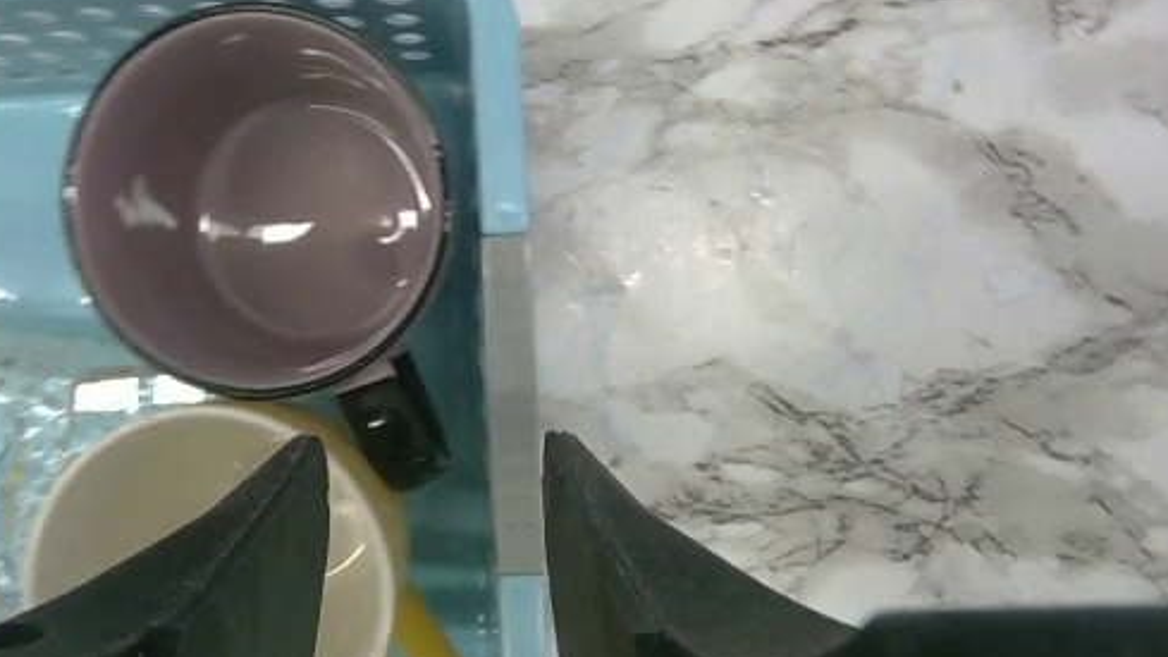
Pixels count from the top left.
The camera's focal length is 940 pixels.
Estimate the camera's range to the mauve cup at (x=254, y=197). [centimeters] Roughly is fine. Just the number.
26
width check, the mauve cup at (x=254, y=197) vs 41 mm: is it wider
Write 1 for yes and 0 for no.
1
